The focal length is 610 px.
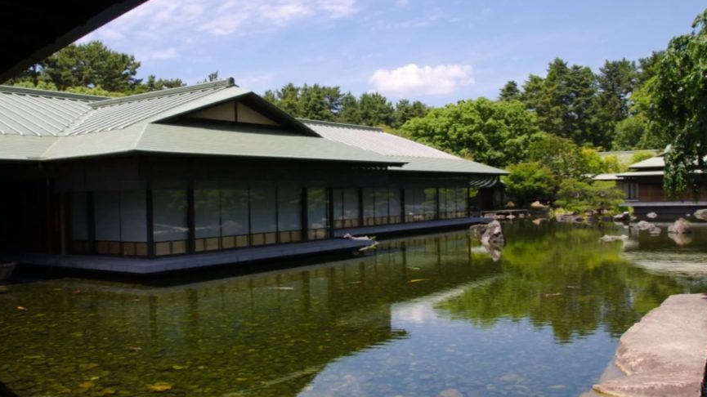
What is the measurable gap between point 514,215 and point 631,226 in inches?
456

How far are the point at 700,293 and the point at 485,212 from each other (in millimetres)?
35242

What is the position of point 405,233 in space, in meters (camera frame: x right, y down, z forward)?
(2.94, 1.96, 34.60)

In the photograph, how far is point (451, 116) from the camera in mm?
54383

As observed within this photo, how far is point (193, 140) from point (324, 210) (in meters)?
8.21

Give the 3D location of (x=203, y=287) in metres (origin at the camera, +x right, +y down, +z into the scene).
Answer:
(-4.08, 2.44, 16.60)

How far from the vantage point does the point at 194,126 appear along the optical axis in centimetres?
2251

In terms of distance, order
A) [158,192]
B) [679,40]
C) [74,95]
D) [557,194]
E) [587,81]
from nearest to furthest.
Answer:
[679,40] → [158,192] → [74,95] → [557,194] → [587,81]

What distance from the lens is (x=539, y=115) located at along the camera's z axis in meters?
78.2

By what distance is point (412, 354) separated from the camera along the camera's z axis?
9882mm

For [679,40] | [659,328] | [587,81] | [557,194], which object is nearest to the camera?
[659,328]

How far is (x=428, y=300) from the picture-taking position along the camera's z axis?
1467cm

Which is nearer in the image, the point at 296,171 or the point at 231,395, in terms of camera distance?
the point at 231,395

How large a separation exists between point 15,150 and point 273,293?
11063 mm

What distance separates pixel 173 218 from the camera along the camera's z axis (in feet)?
66.6

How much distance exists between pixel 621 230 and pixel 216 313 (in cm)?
2864

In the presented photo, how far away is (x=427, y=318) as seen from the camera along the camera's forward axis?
41.5 ft

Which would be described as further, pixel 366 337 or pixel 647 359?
pixel 366 337

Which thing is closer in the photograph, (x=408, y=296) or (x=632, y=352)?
(x=632, y=352)

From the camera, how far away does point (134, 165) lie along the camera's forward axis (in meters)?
18.3

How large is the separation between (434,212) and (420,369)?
31.4 metres

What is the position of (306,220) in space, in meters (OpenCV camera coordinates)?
(-1.96, 0.94, 25.68)

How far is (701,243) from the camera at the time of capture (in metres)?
26.7
